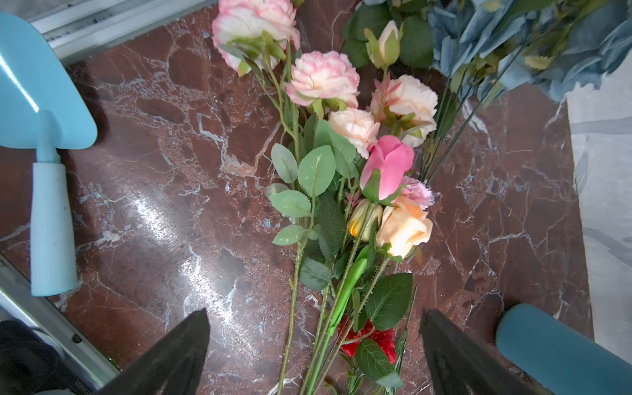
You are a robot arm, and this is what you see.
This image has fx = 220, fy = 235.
Do we move right or left to line up with the pink flower located at (391, 157)? Tell me briefly.
Should be right.
What's the along-axis gap between the gripper tips and the pink flower located at (391, 157), in inches? Tell me briefly.
I'd say 5.0 inches.
